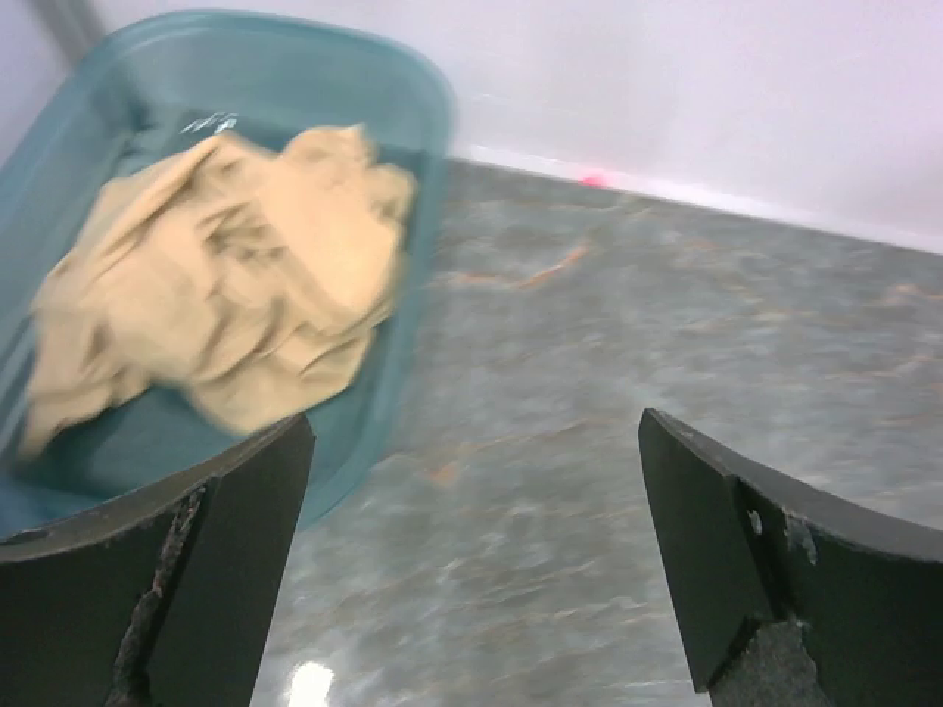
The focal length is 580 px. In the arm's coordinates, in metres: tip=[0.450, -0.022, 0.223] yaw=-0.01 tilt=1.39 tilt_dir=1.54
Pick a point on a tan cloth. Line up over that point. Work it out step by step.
Tan cloth: at (227, 273)
Spot straight below the gripper: (436, 569)
Offset right in the picture ≈ -0.133 m
Offset up in the picture ≈ 0.156 m
Picture right, in the arm's axes = (cos(yaw), sin(yaw)) = (cos(-0.01), sin(-0.01)) = (1.000, -0.010)
Picture up, in the arm's axes = (-sin(yaw), cos(yaw)) = (0.010, 1.000)
Move = offset right × picture right + offset up × picture up = -0.133 × (1.000, -0.010) + 0.156 × (0.010, 1.000) = (-0.131, 0.157) m
New position = tip + move = (0.450, -0.022) + (-0.131, 0.157) = (0.319, 0.135) m
Distance to move = √((-0.131)² + 0.157²) = 0.204 m
Lined up to begin with (within 0.02 m)? 0.204 ≥ 0.02, so no
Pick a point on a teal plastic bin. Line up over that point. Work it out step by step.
Teal plastic bin: at (174, 77)
Spot straight below the gripper: (436, 569)
Offset right in the picture ≈ -0.215 m
Offset up in the picture ≈ 0.346 m
Picture right, in the arm's axes = (cos(yaw), sin(yaw)) = (cos(-0.01), sin(-0.01)) = (1.000, -0.010)
Picture up, in the arm's axes = (-sin(yaw), cos(yaw)) = (0.010, 1.000)
Move = offset right × picture right + offset up × picture up = -0.215 × (1.000, -0.010) + 0.346 × (0.010, 1.000) = (-0.212, 0.348) m
New position = tip + move = (0.450, -0.022) + (-0.212, 0.348) = (0.238, 0.326) m
Distance to move = √((-0.212)² + 0.348²) = 0.407 m
Lined up to begin with (within 0.02 m)? 0.407 ≥ 0.02, so no
